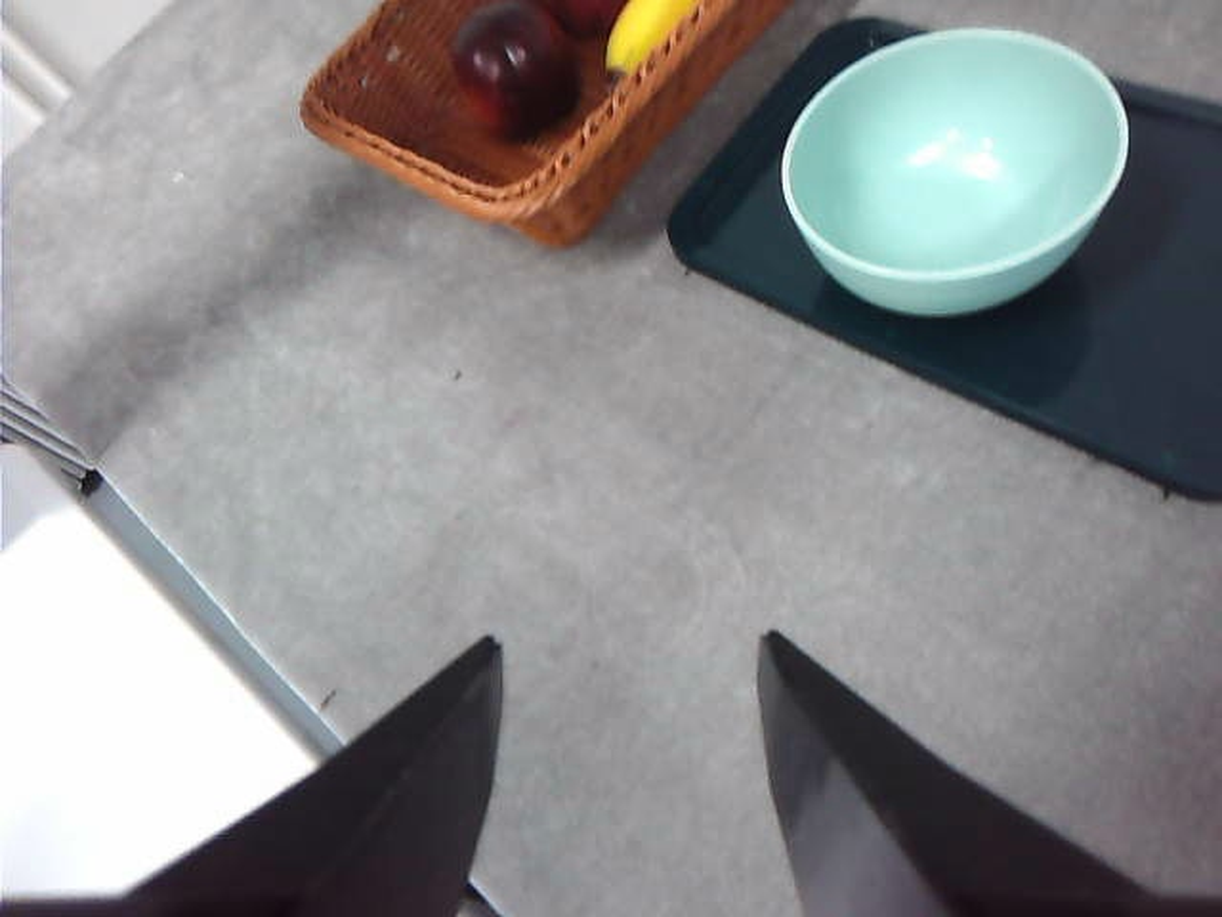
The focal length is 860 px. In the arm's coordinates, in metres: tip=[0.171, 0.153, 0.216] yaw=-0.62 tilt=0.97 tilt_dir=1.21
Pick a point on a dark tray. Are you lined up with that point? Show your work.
Dark tray: at (1104, 358)
Where the gripper would land if lowered straight down: (830, 847)
Offset right in the picture ≈ 0.121 m
Offset up in the picture ≈ 0.164 m
Picture right, in the arm's axes = (cos(yaw), sin(yaw)) = (cos(-0.62), sin(-0.62)) = (0.814, -0.581)
Picture up, in the arm's axes = (-sin(yaw), cos(yaw)) = (0.581, 0.814)
Move = offset right × picture right + offset up × picture up = 0.121 × (0.814, -0.581) + 0.164 × (0.581, 0.814) = (0.194, 0.063) m
Target = tip + move = (0.171, 0.153) + (0.194, 0.063) = (0.365, 0.216) m
Length of the move = √(0.194² + 0.063²) = 0.204 m
Lined up (within 0.02 m)? 0.204 ≥ 0.02, so no
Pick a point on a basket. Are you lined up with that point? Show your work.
Basket: at (384, 104)
Where the gripper would land if lowered straight down: (830, 847)
Offset right in the picture ≈ -0.196 m
Offset up in the picture ≈ 0.383 m
Picture right, in the arm's axes = (cos(yaw), sin(yaw)) = (cos(-0.62), sin(-0.62)) = (0.814, -0.581)
Picture up, in the arm's axes = (-sin(yaw), cos(yaw)) = (0.581, 0.814)
Move = offset right × picture right + offset up × picture up = -0.196 × (0.814, -0.581) + 0.383 × (0.581, 0.814) = (0.063, 0.426) m
Target = tip + move = (0.171, 0.153) + (0.063, 0.426) = (0.234, 0.579) m
Length of the move = √(0.063² + 0.426²) = 0.431 m
Lined up (within 0.02 m)? 0.431 ≥ 0.02, so no
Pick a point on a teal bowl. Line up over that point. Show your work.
Teal bowl: at (951, 167)
Where the gripper would land if lowered straight down: (830, 847)
Offset right in the picture ≈ 0.086 m
Offset up in the picture ≈ 0.267 m
Picture right, in the arm's axes = (cos(yaw), sin(yaw)) = (cos(-0.62), sin(-0.62)) = (0.814, -0.581)
Picture up, in the arm's axes = (-sin(yaw), cos(yaw)) = (0.581, 0.814)
Move = offset right × picture right + offset up × picture up = 0.086 × (0.814, -0.581) + 0.267 × (0.581, 0.814) = (0.225, 0.167) m
Target = tip + move = (0.171, 0.153) + (0.225, 0.167) = (0.396, 0.320) m
Length of the move = √(0.225² + 0.167²) = 0.280 m
Lined up before the move (within 0.02 m)? 0.280 ≥ 0.02, so no
